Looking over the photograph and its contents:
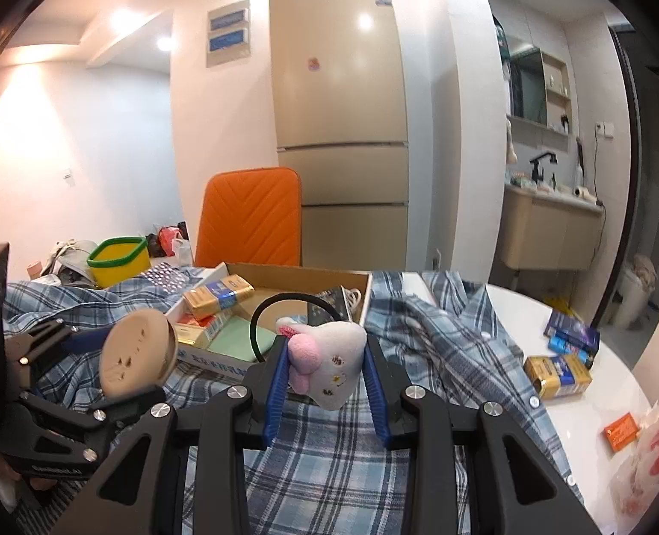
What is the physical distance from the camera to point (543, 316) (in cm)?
30.7

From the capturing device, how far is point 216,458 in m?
0.045

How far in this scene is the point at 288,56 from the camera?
2.569ft

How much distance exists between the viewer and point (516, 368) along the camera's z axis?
20.6 centimetres

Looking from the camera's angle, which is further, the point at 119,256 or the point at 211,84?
the point at 211,84

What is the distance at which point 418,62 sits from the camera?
1121mm

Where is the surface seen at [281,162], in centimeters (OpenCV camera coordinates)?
(-19.3, -42.3, 98.6)

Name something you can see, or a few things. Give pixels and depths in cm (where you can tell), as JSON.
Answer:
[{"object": "open cardboard box", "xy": [292, 274], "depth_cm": 38.7}, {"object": "orange chair", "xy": [251, 217], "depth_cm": 67.4}, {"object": "black band", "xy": [279, 304]}, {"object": "white table", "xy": [583, 413]}]

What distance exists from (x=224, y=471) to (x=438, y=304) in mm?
368

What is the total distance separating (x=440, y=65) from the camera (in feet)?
3.125

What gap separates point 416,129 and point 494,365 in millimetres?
1465

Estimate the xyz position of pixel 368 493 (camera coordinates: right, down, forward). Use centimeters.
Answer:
(3.0, 16.6, 13.9)

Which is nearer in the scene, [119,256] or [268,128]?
[119,256]

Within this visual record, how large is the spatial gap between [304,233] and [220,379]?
90.1 centimetres

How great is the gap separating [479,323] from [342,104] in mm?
907

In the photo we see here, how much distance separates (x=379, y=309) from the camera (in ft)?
1.155

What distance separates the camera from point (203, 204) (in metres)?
0.730

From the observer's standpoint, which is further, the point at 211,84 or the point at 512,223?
the point at 211,84
